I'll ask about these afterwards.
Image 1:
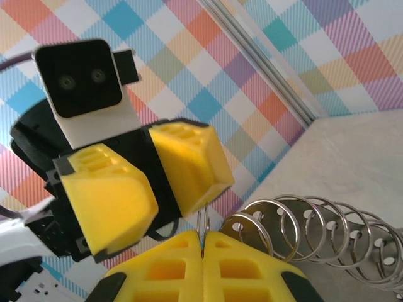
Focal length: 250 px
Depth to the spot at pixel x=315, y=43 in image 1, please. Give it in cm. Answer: Maybe 63.5 cm.
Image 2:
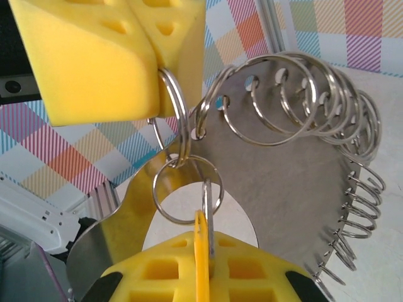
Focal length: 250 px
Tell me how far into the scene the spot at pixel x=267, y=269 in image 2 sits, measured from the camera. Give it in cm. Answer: About 6.5 cm.
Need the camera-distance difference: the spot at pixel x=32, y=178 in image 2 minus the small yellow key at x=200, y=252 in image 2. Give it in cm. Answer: The spot at pixel x=32, y=178 in image 2 is 63.2 cm farther back.
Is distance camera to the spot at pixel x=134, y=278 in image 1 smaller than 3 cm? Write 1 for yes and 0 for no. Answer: 0
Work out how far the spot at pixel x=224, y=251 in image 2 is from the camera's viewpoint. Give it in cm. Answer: Approximately 7.5 cm.
